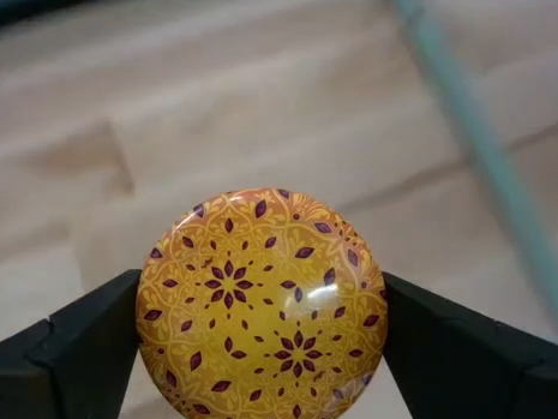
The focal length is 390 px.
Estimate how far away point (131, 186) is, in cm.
18.5
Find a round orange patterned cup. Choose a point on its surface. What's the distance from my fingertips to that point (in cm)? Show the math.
Where the fingertips would meet: pixel (259, 287), depth ≈ 11.0 cm
Round orange patterned cup: pixel (263, 306), depth ≈ 9.0 cm
Forward = object depth - fingertip depth = 9.0 - 11.0 = -2.0 cm
Right of the fingertips ≈ -0.1 cm
Down from the fingertips ≈ 0.1 cm
Straight-line distance = √(forward² + right² + down²) = √((-2.0)² + (-0.1)² + 0.1²) = 2.0 cm
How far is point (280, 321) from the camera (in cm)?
8.9
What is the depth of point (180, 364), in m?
0.089
